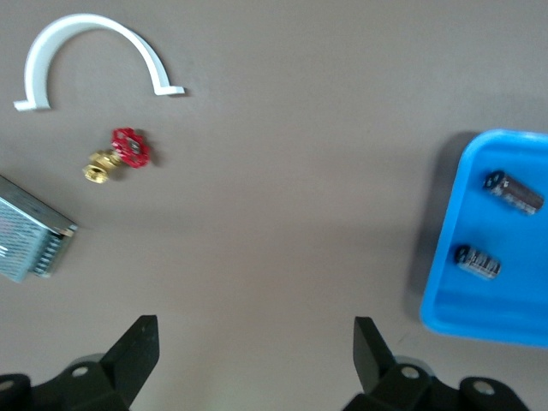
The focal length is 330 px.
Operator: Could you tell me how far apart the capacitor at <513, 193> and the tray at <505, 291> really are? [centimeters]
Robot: 15.0
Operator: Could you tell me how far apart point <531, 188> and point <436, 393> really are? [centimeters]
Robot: 41.4
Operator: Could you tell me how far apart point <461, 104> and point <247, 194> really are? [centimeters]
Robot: 27.8
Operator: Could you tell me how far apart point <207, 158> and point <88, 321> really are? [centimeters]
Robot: 31.3
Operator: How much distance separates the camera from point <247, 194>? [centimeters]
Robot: 42.9
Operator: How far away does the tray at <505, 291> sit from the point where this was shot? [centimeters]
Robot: 44.6
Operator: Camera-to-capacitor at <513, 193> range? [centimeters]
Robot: 38.1
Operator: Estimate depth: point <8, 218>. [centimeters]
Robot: 41.8
